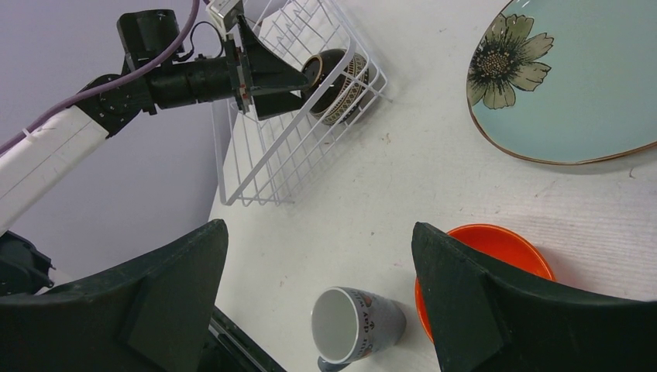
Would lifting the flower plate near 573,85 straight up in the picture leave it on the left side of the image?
no

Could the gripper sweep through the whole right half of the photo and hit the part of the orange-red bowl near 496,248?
yes

